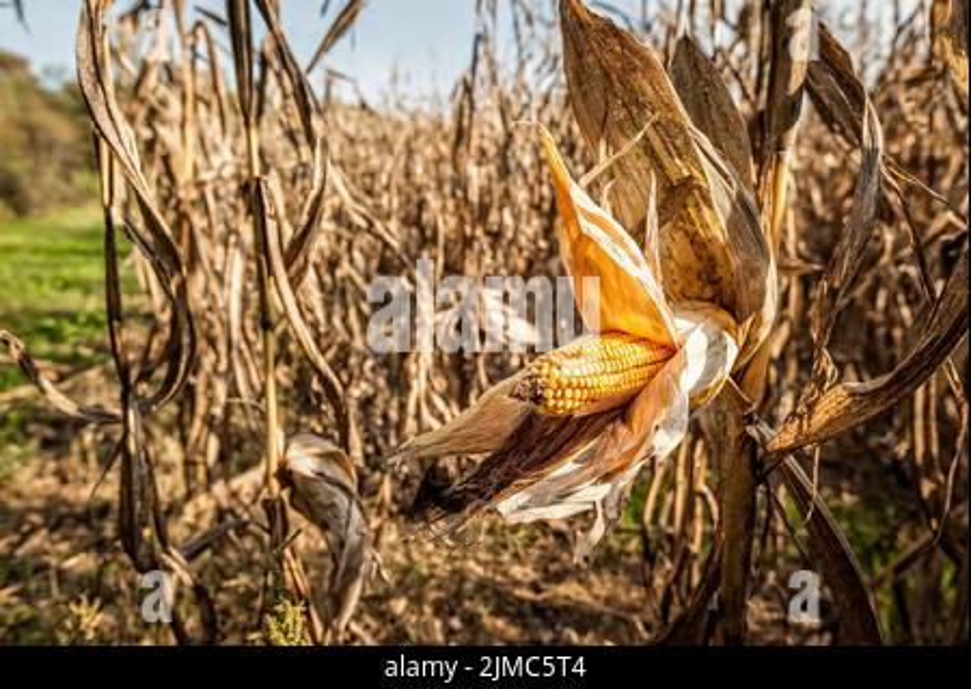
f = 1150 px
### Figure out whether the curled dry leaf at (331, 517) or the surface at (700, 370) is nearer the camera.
The surface at (700, 370) is nearer the lens.

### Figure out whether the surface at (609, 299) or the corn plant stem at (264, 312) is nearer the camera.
The surface at (609, 299) is nearer the lens.

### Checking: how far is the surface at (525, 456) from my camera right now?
116.4 cm, roughly.

